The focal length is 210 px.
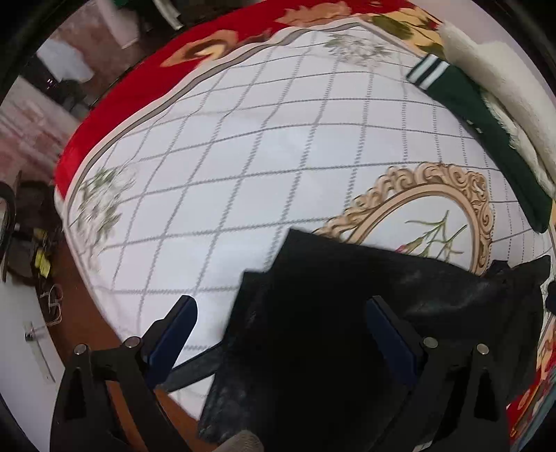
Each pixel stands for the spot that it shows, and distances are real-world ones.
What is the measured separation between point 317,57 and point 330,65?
29 millimetres

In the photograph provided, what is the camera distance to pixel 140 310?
0.198 m

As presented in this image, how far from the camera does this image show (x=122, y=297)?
202mm

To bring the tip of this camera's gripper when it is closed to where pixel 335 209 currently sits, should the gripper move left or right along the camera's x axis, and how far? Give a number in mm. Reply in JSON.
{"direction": "right", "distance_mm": 56}

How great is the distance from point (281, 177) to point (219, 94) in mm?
170

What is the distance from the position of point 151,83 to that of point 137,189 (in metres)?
0.240

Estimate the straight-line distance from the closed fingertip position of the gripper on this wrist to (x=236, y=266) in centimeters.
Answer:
7.9

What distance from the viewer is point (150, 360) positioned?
58 mm

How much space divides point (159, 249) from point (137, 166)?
12.8 cm

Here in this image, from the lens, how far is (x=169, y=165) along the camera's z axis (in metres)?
0.229

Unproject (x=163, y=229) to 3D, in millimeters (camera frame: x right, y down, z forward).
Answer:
(-127, -5, 213)

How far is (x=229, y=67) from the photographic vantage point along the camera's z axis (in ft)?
0.867

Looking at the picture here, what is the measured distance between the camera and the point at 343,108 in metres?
0.230

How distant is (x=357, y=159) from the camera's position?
8.44 inches

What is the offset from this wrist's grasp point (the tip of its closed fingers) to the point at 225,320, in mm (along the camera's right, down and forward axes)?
(-51, 48, 60)

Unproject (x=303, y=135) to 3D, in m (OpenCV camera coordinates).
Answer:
(0.029, -0.114, 0.225)

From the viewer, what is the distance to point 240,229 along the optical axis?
0.207m

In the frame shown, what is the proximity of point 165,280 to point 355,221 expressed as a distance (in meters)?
0.205

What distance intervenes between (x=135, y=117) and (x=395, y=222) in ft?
1.327

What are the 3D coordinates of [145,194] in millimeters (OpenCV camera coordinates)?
(-164, -50, 224)

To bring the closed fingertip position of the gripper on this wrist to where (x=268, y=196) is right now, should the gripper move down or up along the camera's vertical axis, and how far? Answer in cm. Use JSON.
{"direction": "up", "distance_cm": 7.3}

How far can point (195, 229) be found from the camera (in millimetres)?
211
